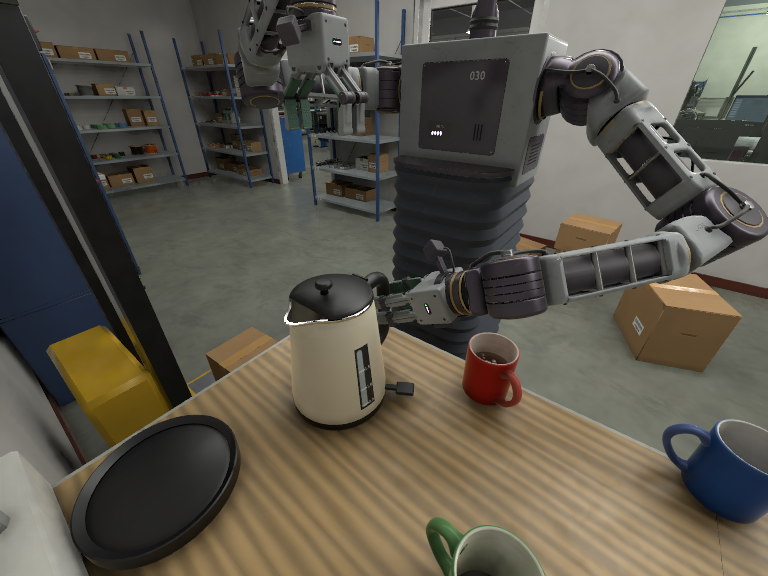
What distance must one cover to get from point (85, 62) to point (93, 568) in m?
5.750

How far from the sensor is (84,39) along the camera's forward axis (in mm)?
4147

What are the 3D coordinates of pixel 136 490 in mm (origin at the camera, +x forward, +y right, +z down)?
(401, -310, 254)

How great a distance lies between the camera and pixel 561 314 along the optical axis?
221.5 centimetres

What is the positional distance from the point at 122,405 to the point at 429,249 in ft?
3.205

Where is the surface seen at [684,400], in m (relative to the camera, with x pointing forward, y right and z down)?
(1.594, 1.495, 0.560)

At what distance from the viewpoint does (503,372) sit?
0.486 meters

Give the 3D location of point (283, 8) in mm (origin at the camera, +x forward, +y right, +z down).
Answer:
(508, -159, -443)

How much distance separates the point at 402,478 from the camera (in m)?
0.431

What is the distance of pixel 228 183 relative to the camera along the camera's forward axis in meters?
5.399

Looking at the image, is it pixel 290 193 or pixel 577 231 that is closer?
pixel 577 231

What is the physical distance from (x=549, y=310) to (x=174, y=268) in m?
3.033

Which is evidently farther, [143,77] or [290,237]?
[143,77]

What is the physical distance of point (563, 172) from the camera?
2.861 m

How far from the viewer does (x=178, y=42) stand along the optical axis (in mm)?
4924

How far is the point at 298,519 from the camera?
0.389 m

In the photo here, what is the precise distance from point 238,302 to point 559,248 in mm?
2413

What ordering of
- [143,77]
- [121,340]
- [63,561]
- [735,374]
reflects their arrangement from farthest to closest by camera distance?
[143,77]
[735,374]
[121,340]
[63,561]

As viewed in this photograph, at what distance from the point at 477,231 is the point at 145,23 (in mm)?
6364

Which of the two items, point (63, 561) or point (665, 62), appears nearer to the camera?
point (63, 561)

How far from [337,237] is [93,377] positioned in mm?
2620

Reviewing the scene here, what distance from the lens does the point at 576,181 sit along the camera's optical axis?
283.0 cm

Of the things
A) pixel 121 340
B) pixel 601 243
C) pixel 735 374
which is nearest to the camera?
pixel 121 340
